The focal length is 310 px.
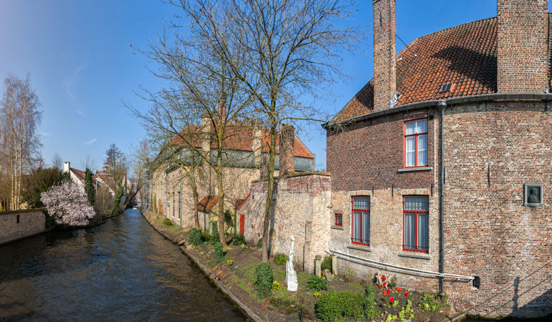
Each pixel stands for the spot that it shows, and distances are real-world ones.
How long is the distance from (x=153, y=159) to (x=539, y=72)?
20.6 m

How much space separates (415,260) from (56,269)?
17.5m

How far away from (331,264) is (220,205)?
7.42 metres

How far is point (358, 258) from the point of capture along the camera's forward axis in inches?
477

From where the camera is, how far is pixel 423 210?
10.6m

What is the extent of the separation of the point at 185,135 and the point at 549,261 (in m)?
18.3

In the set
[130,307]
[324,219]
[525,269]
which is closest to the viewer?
[525,269]

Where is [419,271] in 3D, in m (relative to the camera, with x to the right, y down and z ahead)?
(4.75, 3.67, 10.35)

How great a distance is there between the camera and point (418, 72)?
12.7m

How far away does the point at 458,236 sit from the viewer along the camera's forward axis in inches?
386

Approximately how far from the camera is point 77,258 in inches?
726

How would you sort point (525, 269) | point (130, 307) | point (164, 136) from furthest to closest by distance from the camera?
point (164, 136) > point (130, 307) > point (525, 269)

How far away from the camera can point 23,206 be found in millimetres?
32165

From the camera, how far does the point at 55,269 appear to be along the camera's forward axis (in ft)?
52.6

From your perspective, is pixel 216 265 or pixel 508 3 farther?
pixel 216 265

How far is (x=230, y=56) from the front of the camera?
1221cm

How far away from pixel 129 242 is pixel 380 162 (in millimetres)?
20646

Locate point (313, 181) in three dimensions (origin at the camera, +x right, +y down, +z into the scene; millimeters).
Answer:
(1532, 860, 12863)

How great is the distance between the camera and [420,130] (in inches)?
429

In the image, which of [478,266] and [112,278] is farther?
[112,278]

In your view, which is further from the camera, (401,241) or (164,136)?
(164,136)

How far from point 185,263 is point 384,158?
12.6 metres

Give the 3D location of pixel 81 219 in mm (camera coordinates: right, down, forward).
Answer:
(-19735, 5940, 30649)
